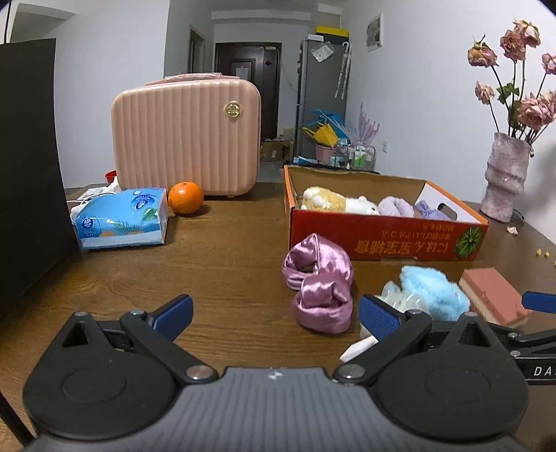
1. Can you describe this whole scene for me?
A black gripper reaches in from the bottom over a dark wooden tabletop holding an open cardboard box, some crumpled cloth-like items, a blue packet and a small orange ball-like object. A pale pink ribbed case stands behind them, and a vase of pink flowers is on the right. In the background there are light walls and a dark door.
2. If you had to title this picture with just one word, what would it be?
Tabletop
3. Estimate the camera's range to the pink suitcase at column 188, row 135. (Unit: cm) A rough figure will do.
about 44 centimeters
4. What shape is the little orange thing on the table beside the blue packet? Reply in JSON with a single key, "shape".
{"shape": "round"}
